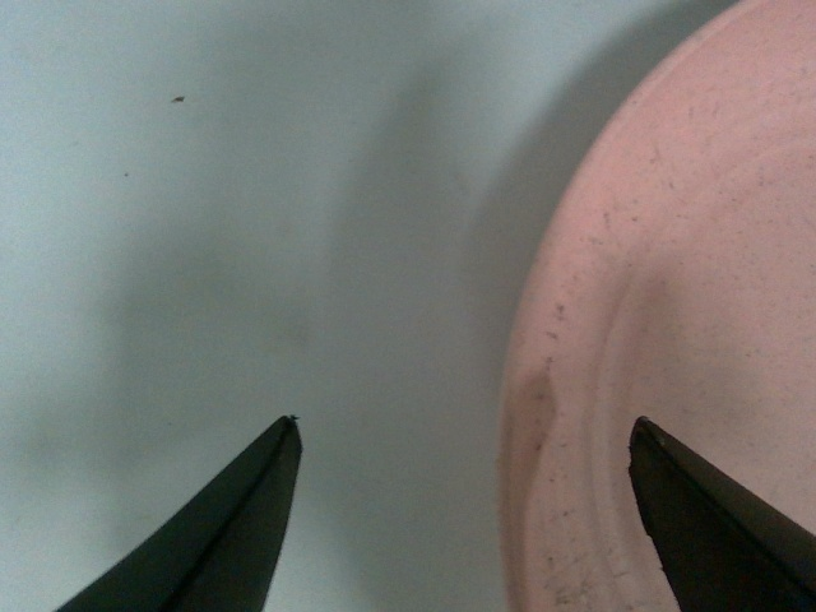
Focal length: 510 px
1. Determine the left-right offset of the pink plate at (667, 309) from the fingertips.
Close to 2.0 inches right.
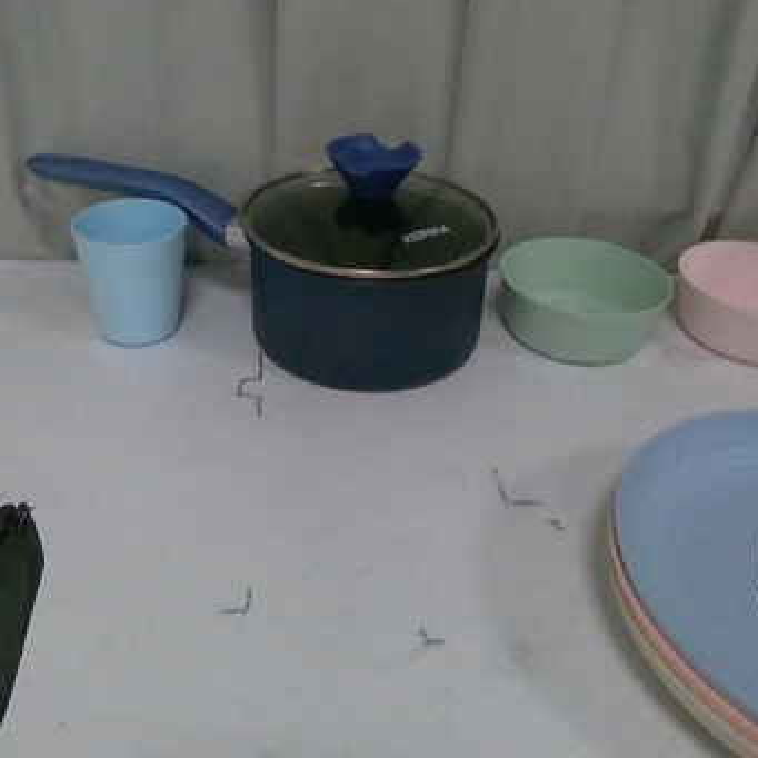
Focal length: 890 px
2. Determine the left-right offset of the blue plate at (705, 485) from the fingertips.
Close to 8.2 inches right.
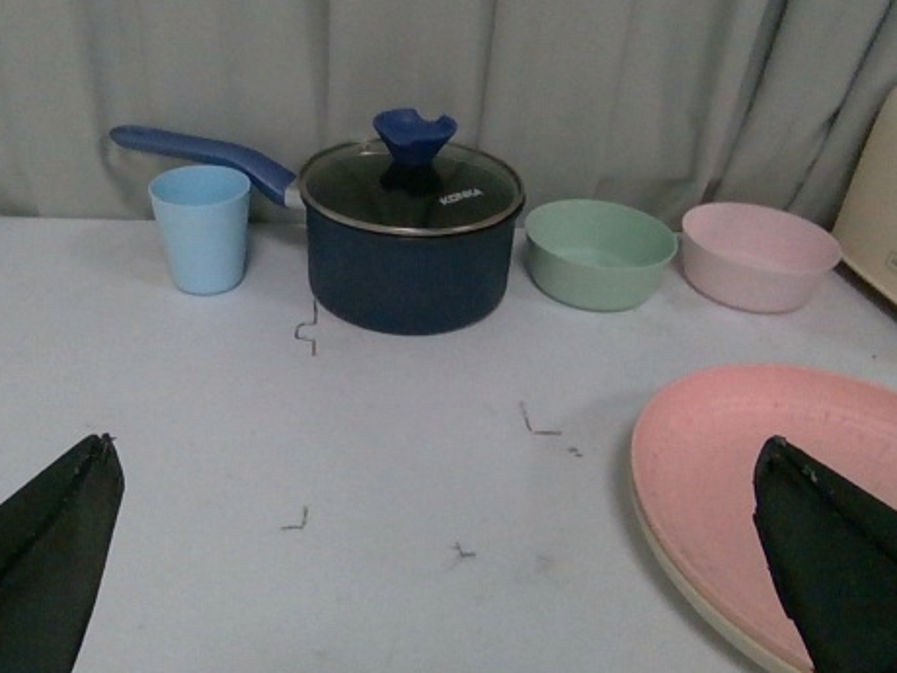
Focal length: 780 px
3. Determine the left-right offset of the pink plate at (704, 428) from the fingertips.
Close to 8.1 inches right.
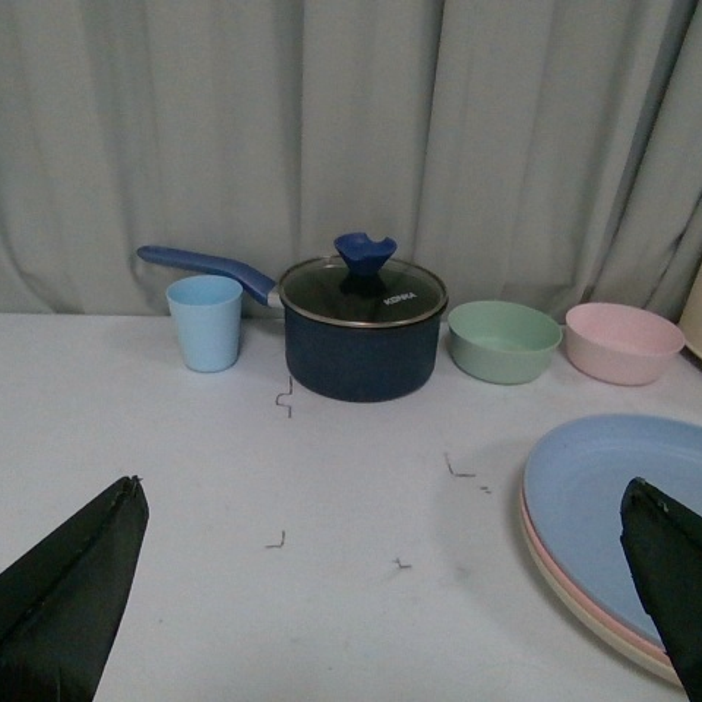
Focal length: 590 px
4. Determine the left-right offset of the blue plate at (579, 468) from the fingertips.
Close to 8.0 inches right.
